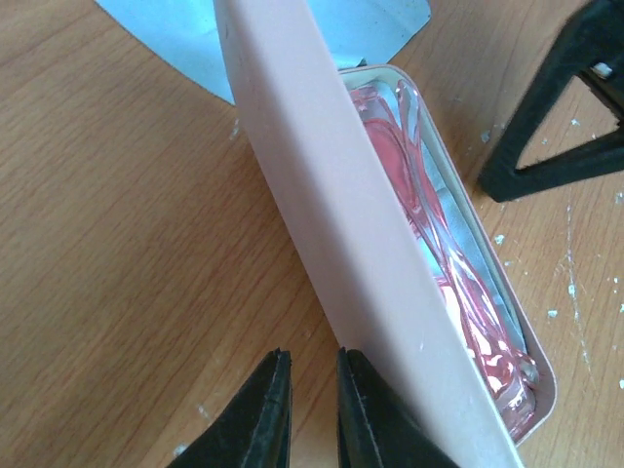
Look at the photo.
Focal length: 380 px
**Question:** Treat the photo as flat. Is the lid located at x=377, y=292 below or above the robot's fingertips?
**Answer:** The lid located at x=377, y=292 appears above the robot's fingertips in the photo.

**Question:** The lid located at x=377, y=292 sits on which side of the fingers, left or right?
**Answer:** Right, as far as I can tell.

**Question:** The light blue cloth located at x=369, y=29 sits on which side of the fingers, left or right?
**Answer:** Right, as far as I can tell.

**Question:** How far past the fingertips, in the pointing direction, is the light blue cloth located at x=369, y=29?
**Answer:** 142 millimeters more.

